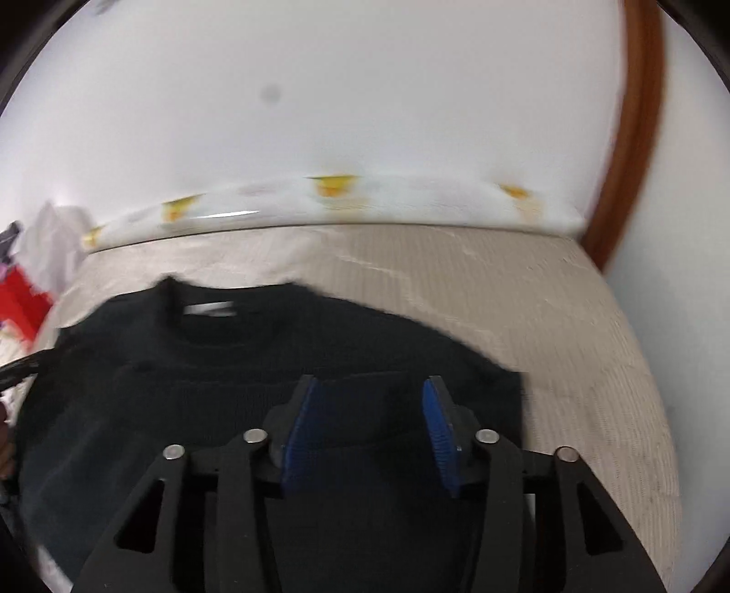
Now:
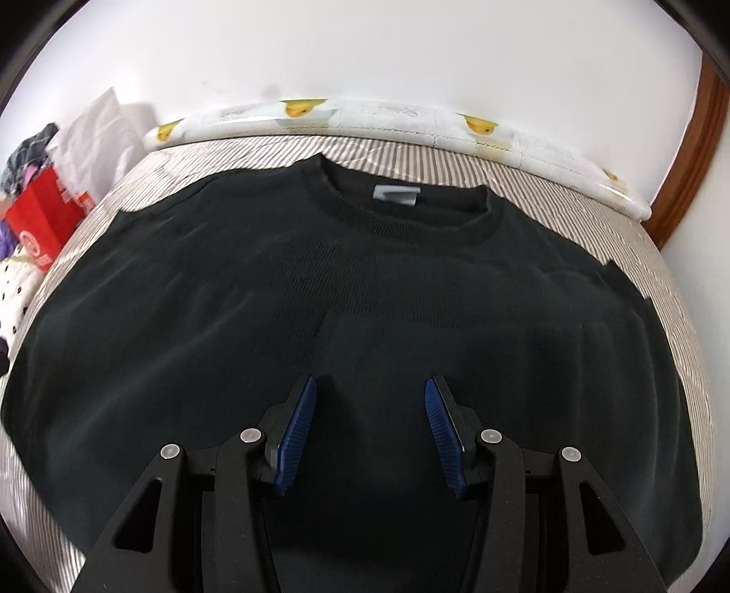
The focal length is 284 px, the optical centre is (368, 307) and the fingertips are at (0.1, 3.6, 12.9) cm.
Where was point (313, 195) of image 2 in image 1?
[156, 321]
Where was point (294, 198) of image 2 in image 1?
[148, 324]
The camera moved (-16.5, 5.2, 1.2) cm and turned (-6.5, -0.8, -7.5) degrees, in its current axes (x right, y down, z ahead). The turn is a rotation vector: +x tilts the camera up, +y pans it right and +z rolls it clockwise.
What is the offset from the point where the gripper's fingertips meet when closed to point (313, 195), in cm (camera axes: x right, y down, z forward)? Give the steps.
Match in image 1: (156, 321)
Lens distortion: too large to triangulate
Depth by eye ~ 21.1 cm
Right of the camera ~ -4.4 cm
Down from the camera ~ -9.0 cm
From the fingertips = (right, down, depth) - fingertips = (-4.4, -9.0, 21.1) - (0.1, 3.6, 12.9) = (-4.5, -12.6, 8.2) cm
Between the fingers? no
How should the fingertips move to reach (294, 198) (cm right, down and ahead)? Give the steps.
Match in image 1: (148, 324)
Lens distortion: too large to triangulate
Depth by eye ~ 21.1 cm
Right of the camera ~ -6.0 cm
Down from the camera ~ -8.8 cm
From the fingertips = (right, down, depth) - fingertips = (-6.0, -8.8, 21.1) - (0.1, 3.6, 12.9) = (-6.1, -12.4, 8.2) cm
Between the fingers? no
